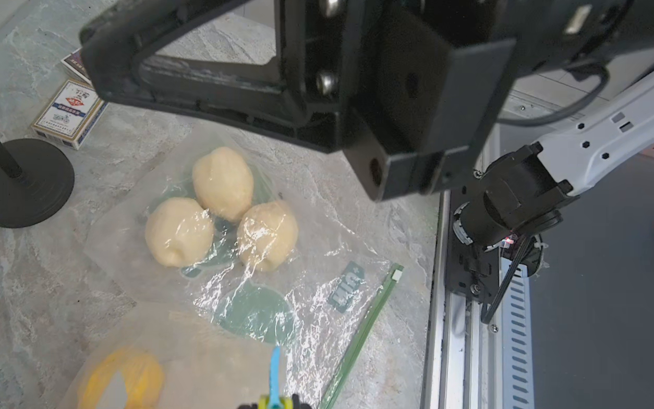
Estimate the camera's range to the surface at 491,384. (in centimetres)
44.4 centimeters

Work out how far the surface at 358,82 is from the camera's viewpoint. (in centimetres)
11.5 centimeters

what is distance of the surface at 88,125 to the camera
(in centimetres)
43.2 centimeters

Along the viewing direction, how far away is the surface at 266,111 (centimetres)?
12.4 centimeters

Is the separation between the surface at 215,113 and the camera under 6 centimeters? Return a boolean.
False

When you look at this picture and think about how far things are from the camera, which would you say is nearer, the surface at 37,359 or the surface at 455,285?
The surface at 37,359

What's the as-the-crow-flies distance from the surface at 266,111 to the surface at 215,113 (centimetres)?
1.8 centimeters

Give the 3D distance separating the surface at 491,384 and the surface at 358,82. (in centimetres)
44.6 centimeters

